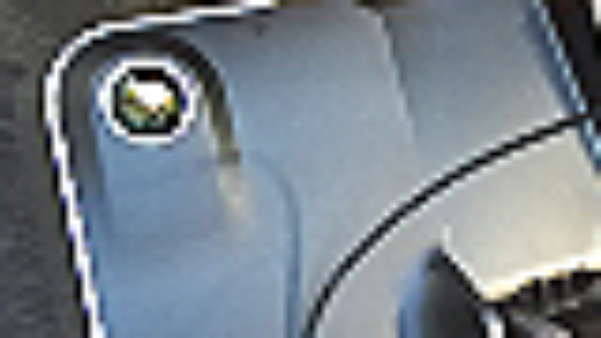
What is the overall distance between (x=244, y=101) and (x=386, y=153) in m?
0.10

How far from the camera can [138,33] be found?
0.43m

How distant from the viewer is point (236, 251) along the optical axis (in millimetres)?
415

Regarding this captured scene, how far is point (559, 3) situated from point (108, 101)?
385 mm

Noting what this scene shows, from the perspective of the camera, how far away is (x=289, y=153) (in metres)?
0.44

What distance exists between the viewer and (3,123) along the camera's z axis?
25.88 inches

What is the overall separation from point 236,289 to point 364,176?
4.46 inches

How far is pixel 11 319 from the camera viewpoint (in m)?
0.65

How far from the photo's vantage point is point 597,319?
403 millimetres

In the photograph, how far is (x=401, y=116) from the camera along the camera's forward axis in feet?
1.54

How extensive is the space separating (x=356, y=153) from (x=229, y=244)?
0.11 meters

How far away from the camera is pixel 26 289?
65.5 cm

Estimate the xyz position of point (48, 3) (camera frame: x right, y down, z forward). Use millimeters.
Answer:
(-237, -156, 675)

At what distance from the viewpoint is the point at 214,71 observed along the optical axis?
436 millimetres

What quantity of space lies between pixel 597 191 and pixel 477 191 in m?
0.11

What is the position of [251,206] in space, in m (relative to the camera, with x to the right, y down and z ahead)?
(-0.029, 0.024, 0.423)

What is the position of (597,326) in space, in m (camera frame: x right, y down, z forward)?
(0.183, 0.097, 0.395)

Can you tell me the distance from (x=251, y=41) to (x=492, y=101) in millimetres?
207
